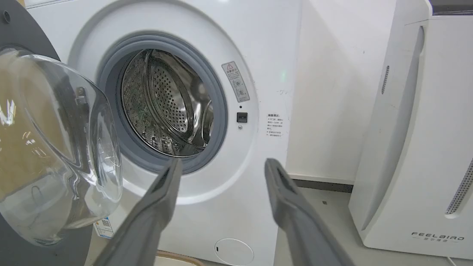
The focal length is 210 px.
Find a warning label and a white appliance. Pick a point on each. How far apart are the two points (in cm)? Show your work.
Warning label: pixel (230, 68), depth ≈ 40.9 cm
White appliance: pixel (423, 209), depth ≈ 56.4 cm
Offset across the image ≈ 63.0 cm
Depth offset = 56.4 - 40.9 = 15.5 cm
Total distance = sqrt(offset across the image^2 + depth offset^2) = sqrt(63.0^2 + 15.5^2) = 64.9 cm
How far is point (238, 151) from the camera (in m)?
0.48
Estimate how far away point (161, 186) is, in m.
0.09
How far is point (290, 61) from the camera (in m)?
0.36
